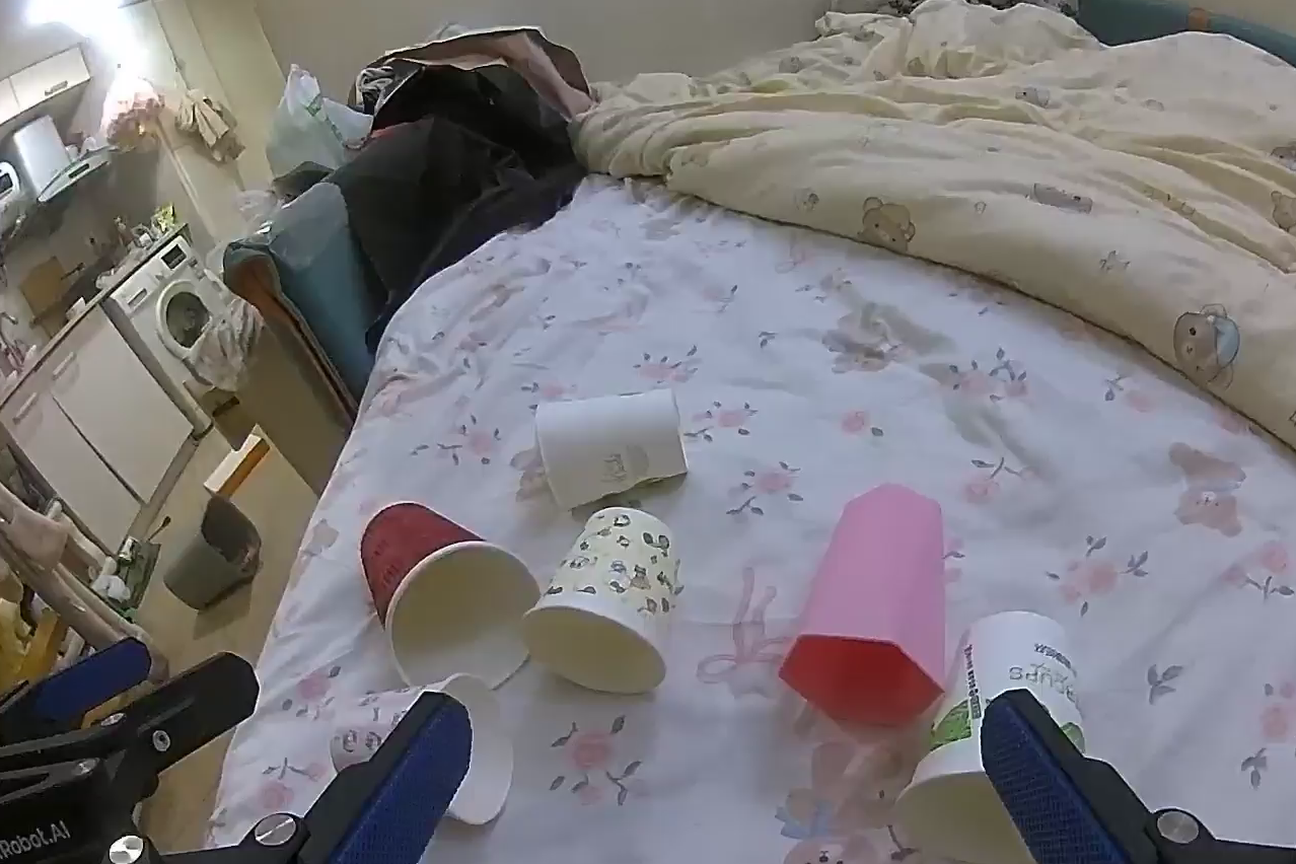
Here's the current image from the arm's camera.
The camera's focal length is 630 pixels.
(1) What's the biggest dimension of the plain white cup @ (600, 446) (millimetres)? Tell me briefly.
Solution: About 82 mm, I think.
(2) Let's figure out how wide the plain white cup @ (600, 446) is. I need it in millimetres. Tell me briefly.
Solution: Maybe 56 mm.
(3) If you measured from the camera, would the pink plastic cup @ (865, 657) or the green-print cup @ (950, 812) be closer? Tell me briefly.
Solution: The green-print cup.
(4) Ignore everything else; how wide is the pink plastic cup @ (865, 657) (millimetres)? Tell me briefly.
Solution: Around 58 mm across.
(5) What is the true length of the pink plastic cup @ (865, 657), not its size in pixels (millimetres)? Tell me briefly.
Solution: It measures roughly 109 mm.
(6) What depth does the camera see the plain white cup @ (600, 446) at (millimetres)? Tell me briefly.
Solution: 353 mm from the camera.
